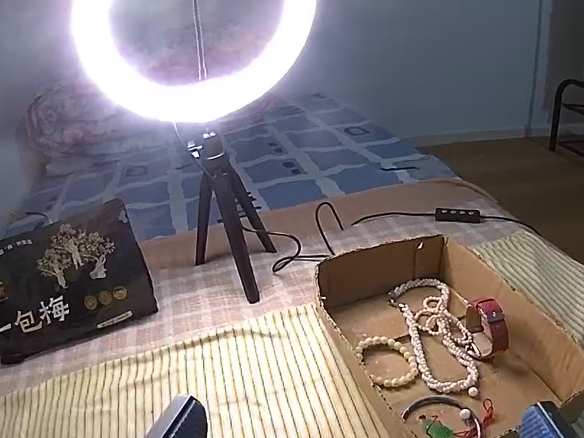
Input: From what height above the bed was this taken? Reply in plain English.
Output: It's 32.0 cm up.
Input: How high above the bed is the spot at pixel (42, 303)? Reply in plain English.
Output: It's 6.2 cm up.
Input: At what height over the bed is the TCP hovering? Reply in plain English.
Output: I'd estimate 21.6 cm.
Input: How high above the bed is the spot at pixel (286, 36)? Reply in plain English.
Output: Its height is 29.0 cm.
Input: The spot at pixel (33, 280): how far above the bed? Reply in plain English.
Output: Its height is 9.0 cm.
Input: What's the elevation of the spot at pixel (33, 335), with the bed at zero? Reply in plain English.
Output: Its height is 3.0 cm.
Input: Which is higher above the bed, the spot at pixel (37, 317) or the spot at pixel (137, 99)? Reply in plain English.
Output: It's the spot at pixel (137, 99).
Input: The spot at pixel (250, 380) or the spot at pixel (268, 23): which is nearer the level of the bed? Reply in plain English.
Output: The spot at pixel (250, 380) is lower.
